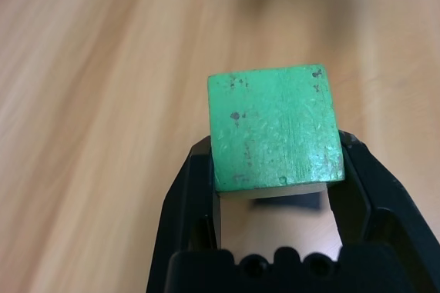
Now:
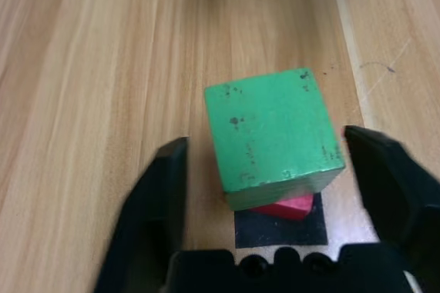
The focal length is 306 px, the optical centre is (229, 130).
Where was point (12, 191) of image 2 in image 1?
[89, 143]
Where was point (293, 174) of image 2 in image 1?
moved
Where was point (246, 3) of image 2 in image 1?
[284, 16]
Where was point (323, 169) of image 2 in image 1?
moved
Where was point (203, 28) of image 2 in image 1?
[246, 34]
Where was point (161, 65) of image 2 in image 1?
[209, 60]
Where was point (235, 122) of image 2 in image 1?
moved
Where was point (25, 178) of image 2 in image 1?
[98, 135]
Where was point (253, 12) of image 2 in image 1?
[289, 24]
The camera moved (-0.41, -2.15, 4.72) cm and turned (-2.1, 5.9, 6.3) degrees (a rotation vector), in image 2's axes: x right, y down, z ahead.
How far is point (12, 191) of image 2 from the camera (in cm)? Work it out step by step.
In image 1: (89, 143)
Lens distortion: small
Without the rotation = (89, 143) rotated by (2.1, -5.9, -6.3) degrees = (51, 150)
Shift in y = 150 - 191 = -41 px
Pixels from centre = 150 - 130 = 20 px
Depth = (focal length * move down - pixels from centre * move ahead) / shift = (306 * (-2.15) - 20 * 4.72) / (-41) = (-657.9 - 94.4) / (-41) = -752.3 / (-41) = 18.3 cm
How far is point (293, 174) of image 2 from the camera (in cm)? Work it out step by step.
In image 1: it moved, so can't triangulate
Depth by eye ≈ 10.6 cm
